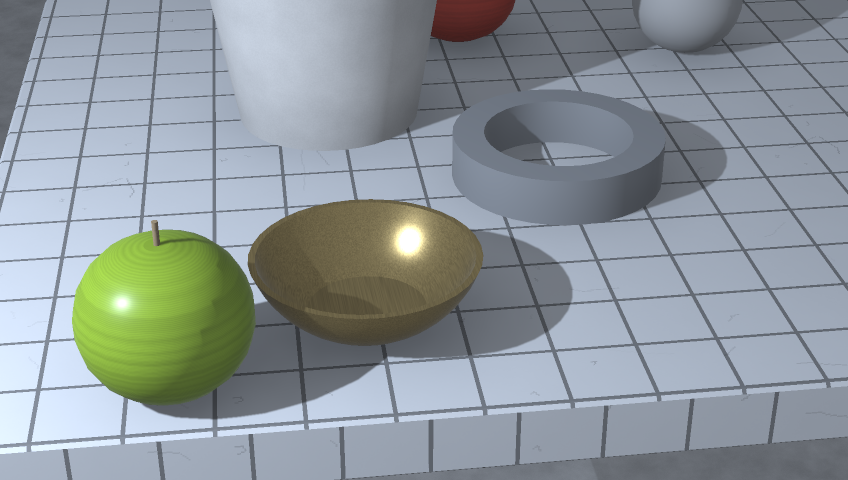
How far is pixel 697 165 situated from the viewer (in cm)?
74.8

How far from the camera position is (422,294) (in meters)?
0.630

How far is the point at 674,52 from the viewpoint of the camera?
0.882 meters

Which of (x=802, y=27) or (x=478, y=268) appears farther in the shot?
(x=802, y=27)

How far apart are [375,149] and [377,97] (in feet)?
0.097

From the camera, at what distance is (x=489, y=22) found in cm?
87.1

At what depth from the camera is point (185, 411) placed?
563mm

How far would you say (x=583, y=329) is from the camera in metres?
0.613

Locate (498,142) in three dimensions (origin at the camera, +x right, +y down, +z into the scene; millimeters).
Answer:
(40, -52, 757)

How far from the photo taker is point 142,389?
21.24 inches

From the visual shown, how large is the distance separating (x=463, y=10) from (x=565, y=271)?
25.8 cm

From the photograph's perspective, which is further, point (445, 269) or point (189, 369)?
point (445, 269)

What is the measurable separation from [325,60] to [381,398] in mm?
224

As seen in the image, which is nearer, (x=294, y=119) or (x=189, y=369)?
(x=189, y=369)

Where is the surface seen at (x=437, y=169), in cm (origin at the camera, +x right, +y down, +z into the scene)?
(0.7, -3.7, 74.5)

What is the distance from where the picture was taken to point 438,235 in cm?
63.8

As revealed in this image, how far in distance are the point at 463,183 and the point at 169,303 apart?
22.5cm

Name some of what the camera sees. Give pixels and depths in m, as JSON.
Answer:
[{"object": "bowl", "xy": [365, 269], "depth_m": 0.646}]
